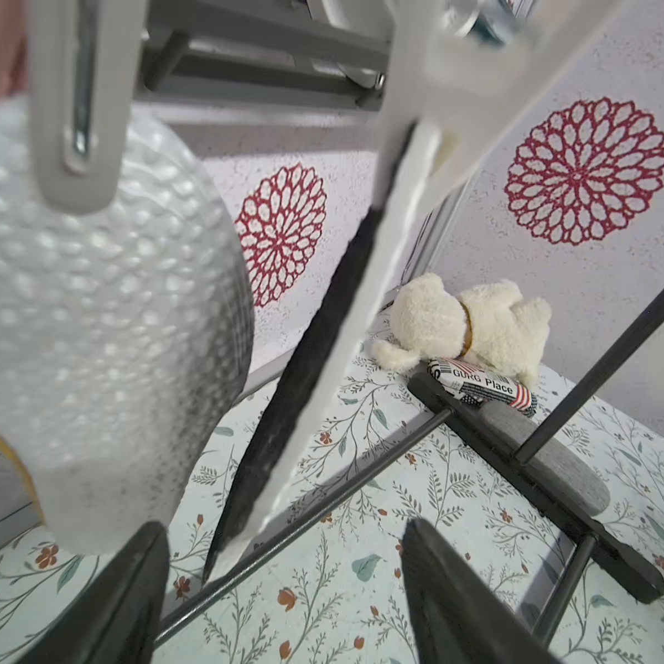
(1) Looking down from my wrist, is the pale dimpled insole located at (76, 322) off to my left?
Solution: Yes
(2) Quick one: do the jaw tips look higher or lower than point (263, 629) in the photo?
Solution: Higher
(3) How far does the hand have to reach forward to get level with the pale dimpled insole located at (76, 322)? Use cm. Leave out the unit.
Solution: 1.2
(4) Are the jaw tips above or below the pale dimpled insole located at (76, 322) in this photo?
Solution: Below
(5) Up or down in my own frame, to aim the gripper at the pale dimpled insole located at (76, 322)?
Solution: up
